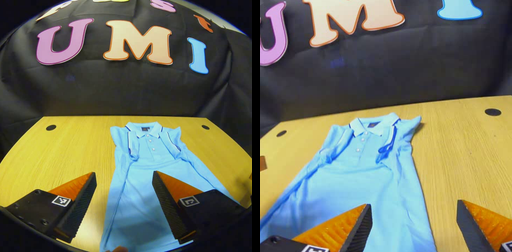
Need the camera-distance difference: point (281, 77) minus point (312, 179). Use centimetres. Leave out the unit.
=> 22.9
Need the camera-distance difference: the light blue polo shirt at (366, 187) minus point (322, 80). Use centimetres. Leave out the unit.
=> -31.0
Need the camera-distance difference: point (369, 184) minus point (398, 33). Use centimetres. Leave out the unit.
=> -17.9
